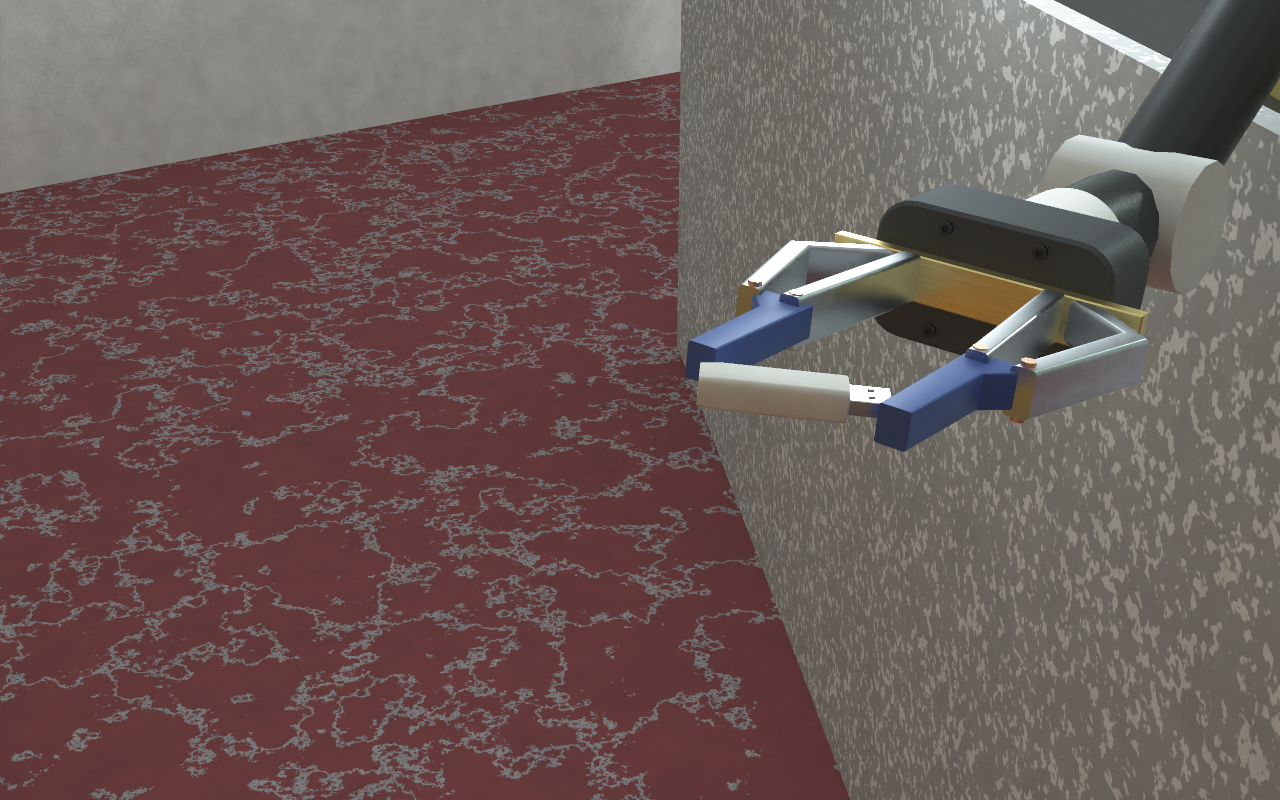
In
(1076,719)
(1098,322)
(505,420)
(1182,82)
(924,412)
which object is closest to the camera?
(924,412)

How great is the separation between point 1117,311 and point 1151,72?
1.296 feet

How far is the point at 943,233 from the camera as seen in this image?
52.7 centimetres

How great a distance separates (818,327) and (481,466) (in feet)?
6.011

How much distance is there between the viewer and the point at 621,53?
4488 millimetres

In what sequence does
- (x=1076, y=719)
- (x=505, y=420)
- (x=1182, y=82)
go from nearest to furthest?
(x=1182, y=82)
(x=1076, y=719)
(x=505, y=420)

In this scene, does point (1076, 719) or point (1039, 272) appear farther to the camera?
point (1076, 719)

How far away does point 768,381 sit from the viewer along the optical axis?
42.1 cm

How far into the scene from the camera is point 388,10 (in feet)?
13.046

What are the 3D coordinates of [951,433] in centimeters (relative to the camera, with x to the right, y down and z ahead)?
(24.4, 2.6, 121.4)

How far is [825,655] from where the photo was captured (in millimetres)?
1690

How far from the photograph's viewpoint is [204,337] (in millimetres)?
2747

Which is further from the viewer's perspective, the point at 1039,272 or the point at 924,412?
the point at 1039,272

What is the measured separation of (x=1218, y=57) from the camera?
64.1 centimetres

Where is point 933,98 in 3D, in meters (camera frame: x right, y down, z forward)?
(0.231, -0.237, 1.216)

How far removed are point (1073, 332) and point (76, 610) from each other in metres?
1.690

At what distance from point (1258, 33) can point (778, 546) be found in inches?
51.90

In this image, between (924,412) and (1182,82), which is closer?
(924,412)

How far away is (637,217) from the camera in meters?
3.371

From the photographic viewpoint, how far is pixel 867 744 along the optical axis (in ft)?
5.010

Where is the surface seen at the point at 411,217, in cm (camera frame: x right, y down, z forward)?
(-49.8, -39.8, 336.8)

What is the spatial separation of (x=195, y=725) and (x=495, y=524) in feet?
1.781

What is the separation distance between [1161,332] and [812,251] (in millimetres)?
382
